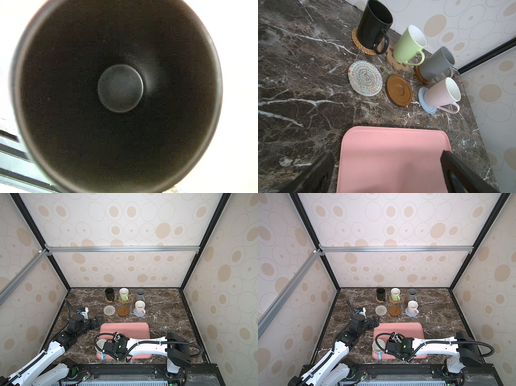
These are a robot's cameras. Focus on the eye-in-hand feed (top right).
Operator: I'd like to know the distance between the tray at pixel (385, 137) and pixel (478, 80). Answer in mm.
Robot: 774 millimetres
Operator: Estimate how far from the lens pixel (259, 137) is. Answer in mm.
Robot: 172 millimetres
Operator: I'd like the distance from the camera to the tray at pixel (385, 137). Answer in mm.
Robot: 283 millimetres
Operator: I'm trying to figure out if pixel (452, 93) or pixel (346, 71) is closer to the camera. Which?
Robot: Pixel (346, 71)
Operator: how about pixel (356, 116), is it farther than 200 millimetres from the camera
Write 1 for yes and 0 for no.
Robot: 1
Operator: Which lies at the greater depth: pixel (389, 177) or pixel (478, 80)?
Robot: Pixel (478, 80)
